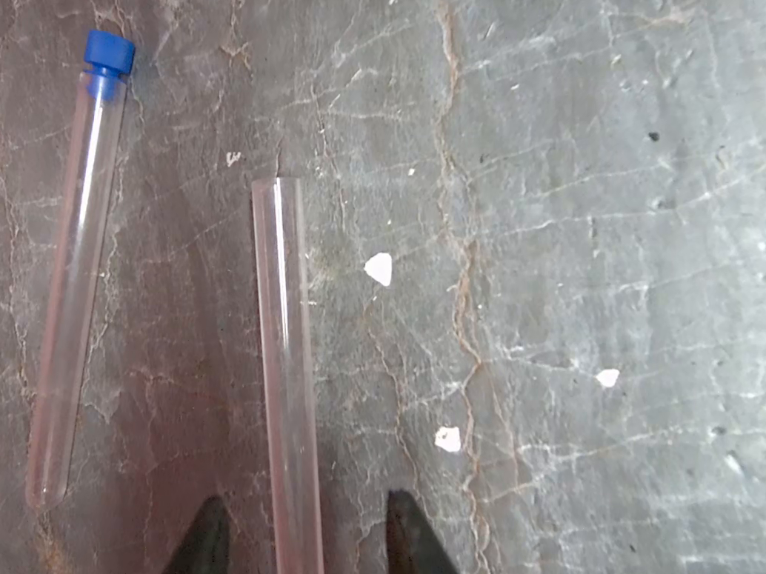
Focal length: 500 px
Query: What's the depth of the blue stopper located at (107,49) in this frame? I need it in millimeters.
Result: Roughly 172 millimeters
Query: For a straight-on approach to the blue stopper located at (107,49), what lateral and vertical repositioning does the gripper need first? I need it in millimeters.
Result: Left 70 millimeters and up 64 millimeters
